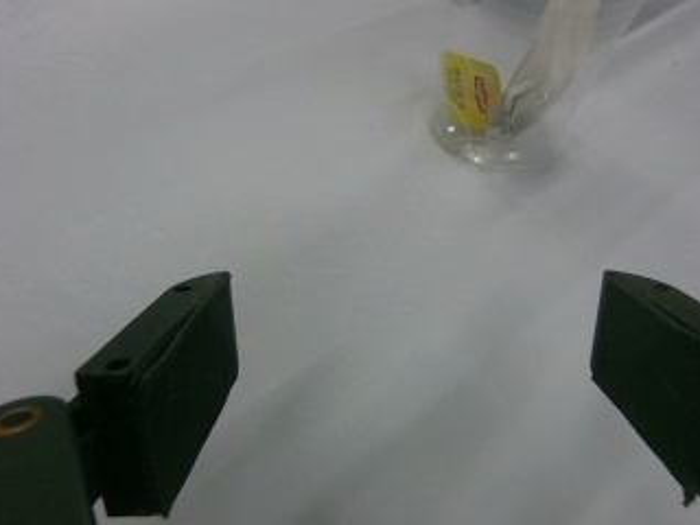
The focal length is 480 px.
Q1. Which one is deeper in the image, the yellow-tagged sachet at (471,90) or pixel (683,147)? Reply in plain English.
A1. I think pixel (683,147).

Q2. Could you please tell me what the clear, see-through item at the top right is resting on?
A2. It is resting on a white cloth-like surface.

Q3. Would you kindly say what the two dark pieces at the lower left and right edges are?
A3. Gripper jaws

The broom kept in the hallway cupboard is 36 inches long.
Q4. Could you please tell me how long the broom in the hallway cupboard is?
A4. The broom is 36 inches long.

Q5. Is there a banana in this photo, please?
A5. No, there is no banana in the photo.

